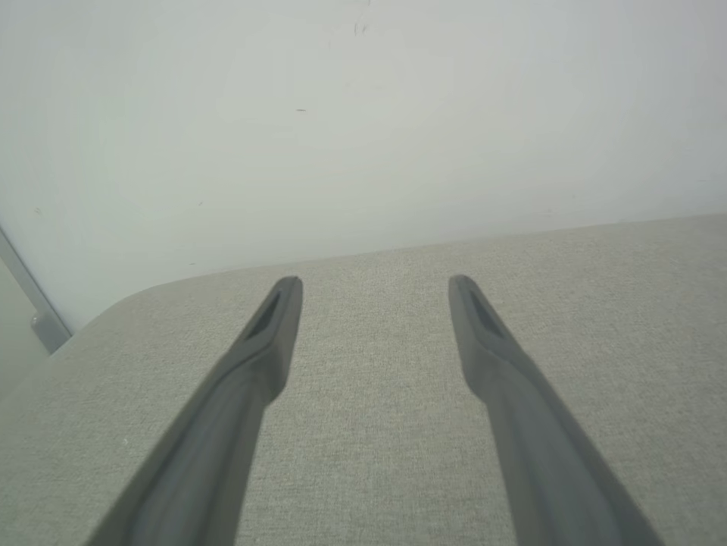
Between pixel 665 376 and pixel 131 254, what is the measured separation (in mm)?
810

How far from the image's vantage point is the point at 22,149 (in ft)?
2.047

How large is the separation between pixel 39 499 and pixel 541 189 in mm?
664

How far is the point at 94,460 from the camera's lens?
0.259m

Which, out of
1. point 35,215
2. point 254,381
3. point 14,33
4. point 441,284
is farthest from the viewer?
point 35,215

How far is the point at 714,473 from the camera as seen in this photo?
0.167m

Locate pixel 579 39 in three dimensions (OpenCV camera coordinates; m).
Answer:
(0.298, -0.323, 0.468)

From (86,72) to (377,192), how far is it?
47.1 centimetres

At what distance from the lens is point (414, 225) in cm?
62.9

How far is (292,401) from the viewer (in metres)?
0.265

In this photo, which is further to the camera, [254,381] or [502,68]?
[502,68]

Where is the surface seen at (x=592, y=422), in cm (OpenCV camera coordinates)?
(13.3, 8.7, 20.4)

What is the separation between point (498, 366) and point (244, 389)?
2.01 inches

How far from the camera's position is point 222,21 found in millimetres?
504

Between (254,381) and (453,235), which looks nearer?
(254,381)

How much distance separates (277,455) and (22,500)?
172 millimetres

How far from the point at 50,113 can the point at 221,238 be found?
320mm

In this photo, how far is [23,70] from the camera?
0.555m

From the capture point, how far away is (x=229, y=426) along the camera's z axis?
0.069m

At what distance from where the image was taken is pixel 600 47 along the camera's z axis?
0.470 m

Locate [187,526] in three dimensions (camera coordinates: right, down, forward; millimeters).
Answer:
(-26, 38, 56)

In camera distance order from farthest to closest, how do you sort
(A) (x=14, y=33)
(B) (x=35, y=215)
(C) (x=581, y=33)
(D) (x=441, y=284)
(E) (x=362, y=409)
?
(B) (x=35, y=215)
(A) (x=14, y=33)
(C) (x=581, y=33)
(D) (x=441, y=284)
(E) (x=362, y=409)
